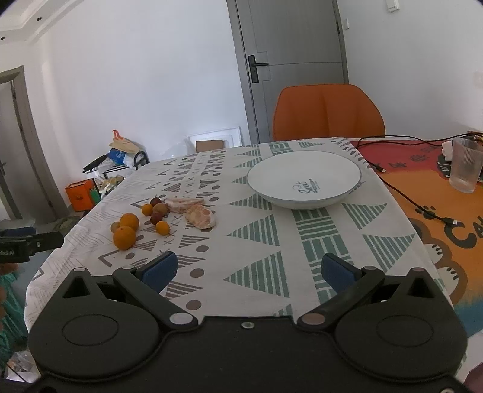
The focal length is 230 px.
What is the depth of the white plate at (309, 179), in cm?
40.3
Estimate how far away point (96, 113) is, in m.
1.792
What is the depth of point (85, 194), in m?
2.089
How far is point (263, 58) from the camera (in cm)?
154.0
